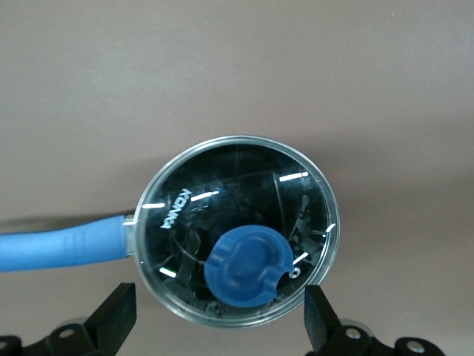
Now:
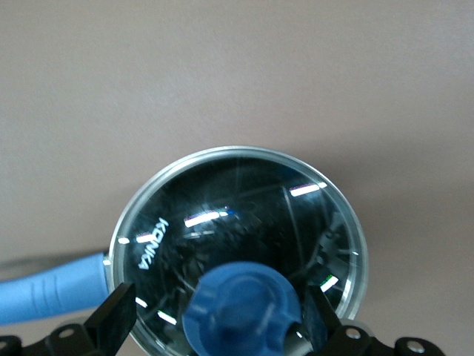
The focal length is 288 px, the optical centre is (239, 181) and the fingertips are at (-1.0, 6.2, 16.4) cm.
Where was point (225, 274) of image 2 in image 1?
[239, 233]
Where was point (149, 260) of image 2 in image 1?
[172, 221]
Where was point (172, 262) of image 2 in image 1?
[189, 225]
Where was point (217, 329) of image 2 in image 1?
[228, 275]
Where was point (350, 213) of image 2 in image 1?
[331, 197]
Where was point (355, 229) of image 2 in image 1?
[333, 210]
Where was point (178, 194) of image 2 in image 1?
[201, 170]
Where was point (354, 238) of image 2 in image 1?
[332, 217]
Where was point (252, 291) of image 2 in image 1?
[257, 247]
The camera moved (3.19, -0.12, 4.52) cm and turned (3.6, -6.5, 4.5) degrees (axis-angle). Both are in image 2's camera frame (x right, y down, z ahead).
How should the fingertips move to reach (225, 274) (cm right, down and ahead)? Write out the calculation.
In image 1: (239, 233)
Lens distortion: small
Corrected for the turn = (239, 233) rotated by (-3.6, 6.5, -4.5) degrees = (277, 251)
Disparity in x = 277 − 225 = 52 px
Pixels from centre = 277 − 239 = 38 px
Depth = (focal length × move right − pixels from centre × move ahead) ÷ disparity = (288 × 3.19 − 38 × 4.52) ÷ 52 = (918.72 − 171.76) ÷ 52 = 746.96 ÷ 52 = 14.4 cm
Right of the camera = (x − centre x) × depth ÷ focal length = (225 − 239) × 14.4 ÷ 288 = -0.7 cm
Down from the camera = (y − centre y) × depth ÷ focal length = (274 − 181) × 14.4 ÷ 288 = 4.7 cm
From the fingertips = (right, down, depth) − fingertips = (-0.7, 4.7, 14.4) − (-1.0, 6.2, 16.4) = (0.3, -1.5, -2.0) cm
Between the fingers? maybe
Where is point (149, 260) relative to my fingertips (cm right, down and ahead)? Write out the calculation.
In image 1: (172, 221)
Lens distortion: small
Corrected for the turn = (172, 221) rotated by (-3.6, 6.5, -4.5) degrees = (209, 243)
Disparity in x = 209 − 149 = 60 px
Pixels from centre = 209 − 239 = -30 px
Depth = (focal length × move right − pixels from centre × move ahead) ÷ disparity = (288 × 3.19 − (-30) × 4.52) ÷ 60 = (918.72 − (-135.6)) ÷ 60 = 1054.32 ÷ 60 = 17.6 cm
Right of the camera = (x − centre x) × depth ÷ focal length = (149 − 239) × 17.6 ÷ 288 = -5.5 cm
Down from the camera = (y − centre y) × depth ÷ focal length = (260 − 181) × 17.6 ÷ 288 = 4.8 cm
From the fingertips = (right, down, depth) − fingertips = (-5.5, 4.8, 17.6) − (-1.0, 6.2, 16.4) = (-4.5, -1.4, 1.2) cm
Between the fingers? maybe
